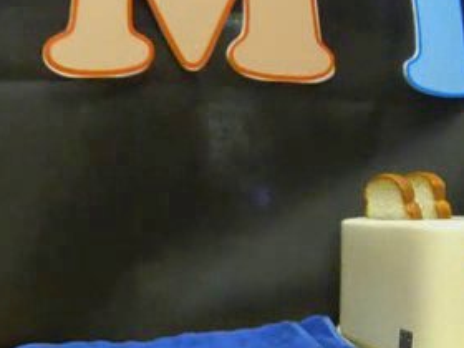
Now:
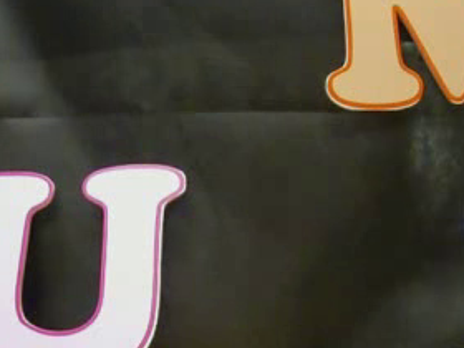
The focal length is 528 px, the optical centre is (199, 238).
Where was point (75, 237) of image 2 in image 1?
out of view
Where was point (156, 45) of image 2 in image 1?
out of view
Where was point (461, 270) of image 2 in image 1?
[195, 247]
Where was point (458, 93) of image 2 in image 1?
[194, 59]
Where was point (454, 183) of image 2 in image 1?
[190, 154]
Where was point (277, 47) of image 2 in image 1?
[2, 13]
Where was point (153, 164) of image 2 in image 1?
out of view
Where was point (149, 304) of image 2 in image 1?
out of view
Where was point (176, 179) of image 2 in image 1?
out of view
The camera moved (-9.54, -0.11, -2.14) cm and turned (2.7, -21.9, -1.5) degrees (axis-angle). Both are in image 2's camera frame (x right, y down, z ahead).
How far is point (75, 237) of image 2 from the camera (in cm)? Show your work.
In image 1: out of view, so can't triangulate
Estimated depth: about 62.1 cm
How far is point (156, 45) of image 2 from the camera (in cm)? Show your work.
In image 1: out of view, so can't triangulate
Estimated depth: about 60.1 cm
